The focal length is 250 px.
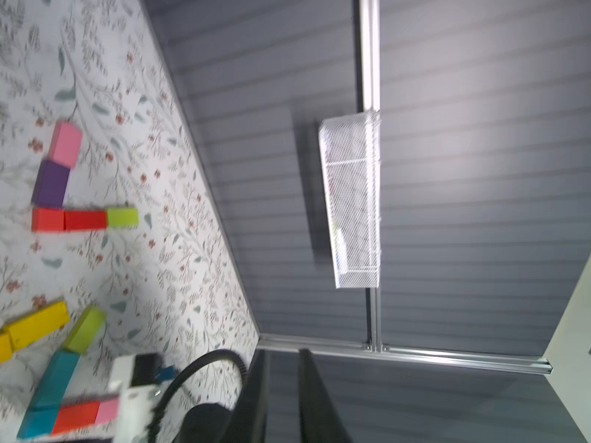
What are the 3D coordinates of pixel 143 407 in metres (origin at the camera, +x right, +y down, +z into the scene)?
(-0.153, 0.175, 0.240)

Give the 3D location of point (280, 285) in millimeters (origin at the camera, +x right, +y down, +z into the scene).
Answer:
(-57, 215, 889)

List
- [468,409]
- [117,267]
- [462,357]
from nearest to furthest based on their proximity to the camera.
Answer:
[117,267] < [468,409] < [462,357]

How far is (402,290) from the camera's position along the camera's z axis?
2.595 feet

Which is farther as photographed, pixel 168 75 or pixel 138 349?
pixel 168 75

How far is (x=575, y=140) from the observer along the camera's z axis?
0.525m

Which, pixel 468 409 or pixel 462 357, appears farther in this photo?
pixel 462 357

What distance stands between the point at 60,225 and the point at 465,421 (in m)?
1.045

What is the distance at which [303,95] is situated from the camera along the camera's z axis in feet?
1.889

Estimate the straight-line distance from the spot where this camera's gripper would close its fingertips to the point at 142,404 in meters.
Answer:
0.241

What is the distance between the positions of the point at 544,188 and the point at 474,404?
1.970 feet

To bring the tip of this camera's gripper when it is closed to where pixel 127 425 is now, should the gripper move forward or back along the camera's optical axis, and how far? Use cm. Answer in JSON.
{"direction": "forward", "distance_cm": 13.5}

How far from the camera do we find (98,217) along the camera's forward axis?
14.89 inches

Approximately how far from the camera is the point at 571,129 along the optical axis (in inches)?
20.37

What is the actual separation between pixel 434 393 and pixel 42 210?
1041 mm

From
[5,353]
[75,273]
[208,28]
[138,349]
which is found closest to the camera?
[5,353]

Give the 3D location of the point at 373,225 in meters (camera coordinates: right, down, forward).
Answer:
(0.179, 0.009, 0.593)

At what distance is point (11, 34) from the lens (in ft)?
0.970

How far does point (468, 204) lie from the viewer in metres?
0.626

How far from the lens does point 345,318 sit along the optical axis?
90.4cm

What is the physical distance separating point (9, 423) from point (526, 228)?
3.225ft

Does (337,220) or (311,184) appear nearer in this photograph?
(337,220)

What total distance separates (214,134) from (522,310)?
0.980 meters

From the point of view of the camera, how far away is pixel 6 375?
0.276 meters

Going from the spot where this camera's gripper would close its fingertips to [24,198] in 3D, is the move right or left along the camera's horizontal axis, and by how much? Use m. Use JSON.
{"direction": "left", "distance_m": 0.346}

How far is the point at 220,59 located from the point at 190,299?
0.544m

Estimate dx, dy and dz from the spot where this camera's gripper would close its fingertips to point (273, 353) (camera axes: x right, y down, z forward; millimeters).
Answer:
(-88, 446, 900)
